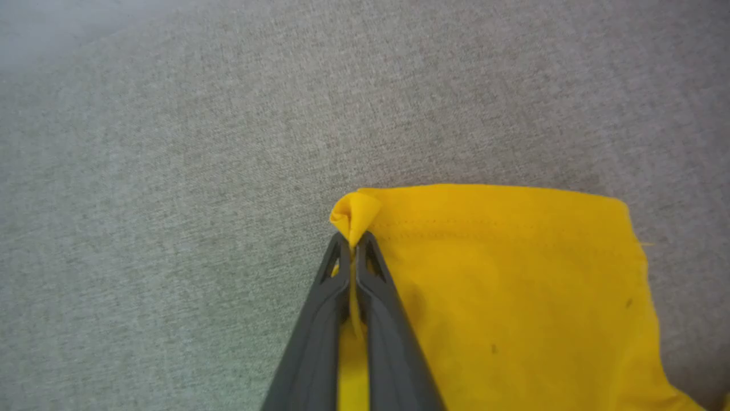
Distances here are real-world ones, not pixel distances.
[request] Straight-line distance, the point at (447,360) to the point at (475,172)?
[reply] 7 centimeters.
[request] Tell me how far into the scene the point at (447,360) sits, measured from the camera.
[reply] 10 centimeters.
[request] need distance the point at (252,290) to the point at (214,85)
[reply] 10 centimeters.
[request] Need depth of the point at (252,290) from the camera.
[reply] 11 centimeters.
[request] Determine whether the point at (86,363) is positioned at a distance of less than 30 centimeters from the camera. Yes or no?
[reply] Yes.
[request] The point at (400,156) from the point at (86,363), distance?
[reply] 16 centimeters.
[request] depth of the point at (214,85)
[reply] 13 centimeters.
